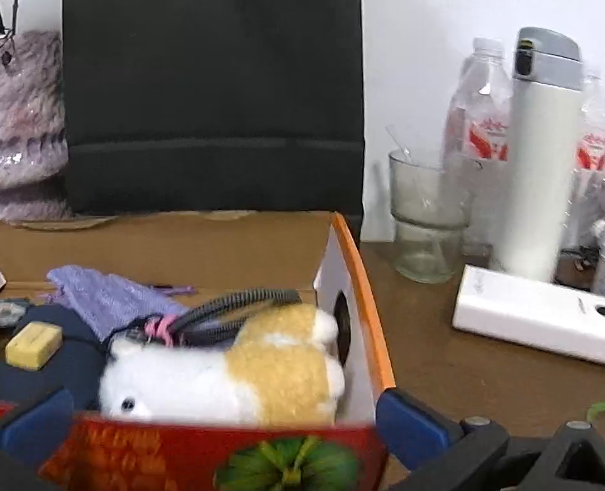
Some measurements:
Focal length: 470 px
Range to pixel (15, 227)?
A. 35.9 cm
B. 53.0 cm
A
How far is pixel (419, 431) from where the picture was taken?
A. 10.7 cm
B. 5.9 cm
A
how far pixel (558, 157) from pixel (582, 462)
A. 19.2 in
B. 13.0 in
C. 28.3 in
B
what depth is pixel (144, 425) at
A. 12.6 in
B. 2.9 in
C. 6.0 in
C
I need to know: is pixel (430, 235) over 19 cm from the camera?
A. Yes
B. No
A
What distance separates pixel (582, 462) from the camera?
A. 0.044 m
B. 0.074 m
B
